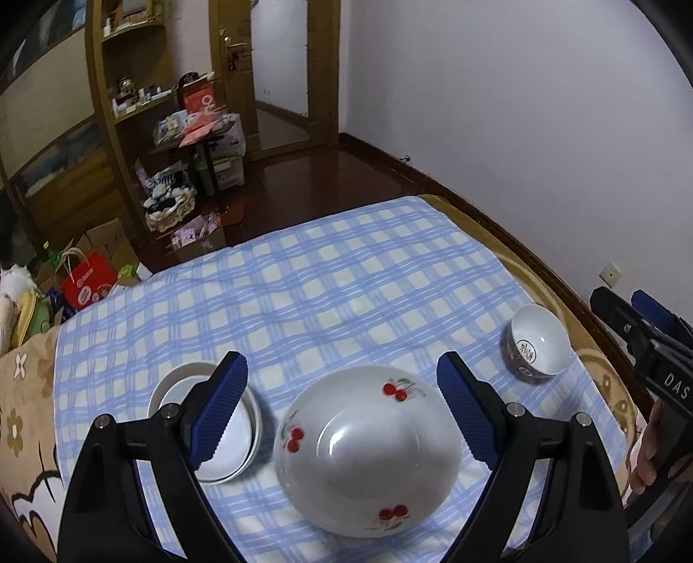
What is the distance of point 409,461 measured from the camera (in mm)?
231

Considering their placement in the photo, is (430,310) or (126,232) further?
(126,232)

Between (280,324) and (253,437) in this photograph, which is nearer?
(253,437)

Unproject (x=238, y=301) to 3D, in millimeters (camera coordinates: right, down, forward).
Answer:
(-157, 28, 378)

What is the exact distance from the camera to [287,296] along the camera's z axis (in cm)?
39.2

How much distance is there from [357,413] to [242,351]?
0.168 m

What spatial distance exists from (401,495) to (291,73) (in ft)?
7.124

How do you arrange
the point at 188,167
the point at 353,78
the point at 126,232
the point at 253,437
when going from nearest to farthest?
the point at 253,437, the point at 126,232, the point at 188,167, the point at 353,78

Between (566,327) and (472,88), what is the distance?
1154 millimetres

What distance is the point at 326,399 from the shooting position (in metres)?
0.265

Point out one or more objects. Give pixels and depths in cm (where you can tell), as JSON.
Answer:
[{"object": "blue-and-white checked cloth", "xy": [312, 295], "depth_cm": 39.3}, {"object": "cherry plate", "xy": [368, 451], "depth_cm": 24.4}, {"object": "red bag", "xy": [89, 288]}, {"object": "small bowl", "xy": [537, 347], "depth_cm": 31.7}]

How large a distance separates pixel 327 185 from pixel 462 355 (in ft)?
4.712

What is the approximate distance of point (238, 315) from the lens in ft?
1.187

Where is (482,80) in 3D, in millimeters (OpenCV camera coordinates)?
(636, -922, 832)

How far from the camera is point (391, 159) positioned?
5.394 ft

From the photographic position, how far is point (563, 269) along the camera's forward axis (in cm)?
88.9

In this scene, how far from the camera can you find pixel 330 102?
68.23 inches

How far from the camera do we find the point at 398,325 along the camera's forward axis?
0.352 m
